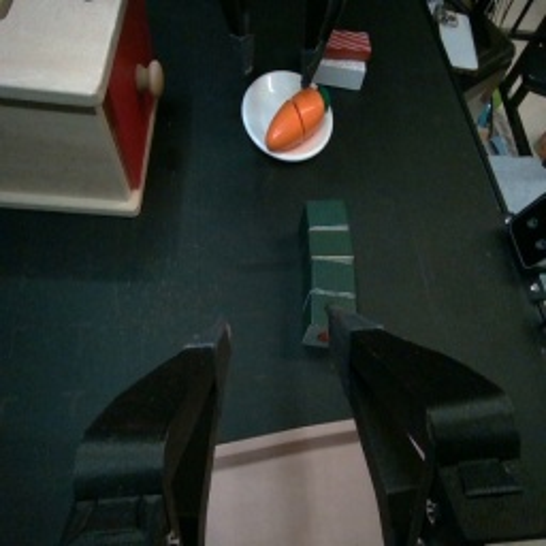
| camera proximity pixel (378, 156) vs pixel (271, 291) | pixel (271, 291) |
| pixel (370, 384) range from camera (inches) | 3.3 |
| pixel (355, 171) compared to pixel (248, 282), nearer | pixel (248, 282) |
| closer one (pixel (338, 65), pixel (242, 442)) | pixel (242, 442) |
| pixel (248, 282)–pixel (355, 171) distance (inches) | 6.2 |
